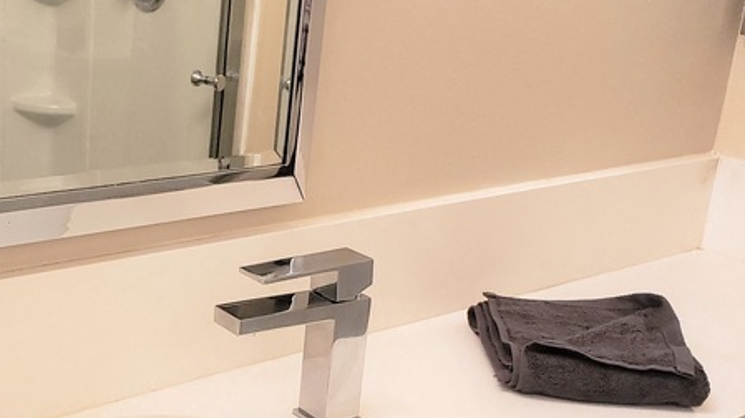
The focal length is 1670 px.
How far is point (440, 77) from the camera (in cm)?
173.7
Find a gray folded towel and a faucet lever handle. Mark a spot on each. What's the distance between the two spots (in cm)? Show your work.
Gray folded towel: at (591, 349), depth: about 165.1 cm
Faucet lever handle: at (322, 272), depth: about 150.1 cm
Difference across the image: about 28.6 cm
Depth difference = 165.1 - 150.1 = 15.0 cm
Distance = sqrt(difference across the image^2 + depth difference^2) = sqrt(28.6^2 + 15.0^2) = 32.3 cm
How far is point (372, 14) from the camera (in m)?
1.646
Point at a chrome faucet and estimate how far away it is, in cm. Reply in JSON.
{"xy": [322, 329], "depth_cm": 152.8}
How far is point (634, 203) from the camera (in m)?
2.019
